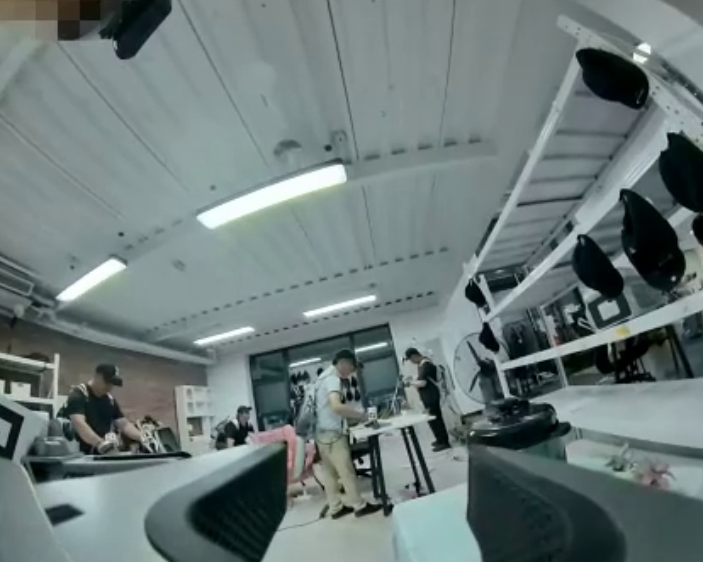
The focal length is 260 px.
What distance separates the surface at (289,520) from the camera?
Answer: 1.82 meters
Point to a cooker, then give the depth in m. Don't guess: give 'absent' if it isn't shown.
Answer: (515,428), 0.46 meters
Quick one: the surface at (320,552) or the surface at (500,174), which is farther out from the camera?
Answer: the surface at (500,174)
